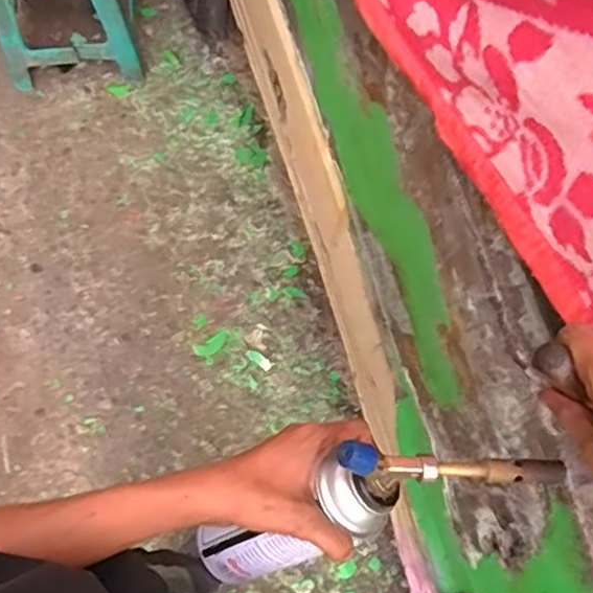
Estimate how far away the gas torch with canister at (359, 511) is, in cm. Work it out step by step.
Opposite edges: (207, 571), (561, 460)
True span: about 26.3 cm
Span in the image = sqrt((561 - 207)^2 + (571 - 460)^2) = 371 px
Focal length: about 660 px
Depth = focal length * true span / span in the image = 660 * 26.3 / 371 = 46.8 cm
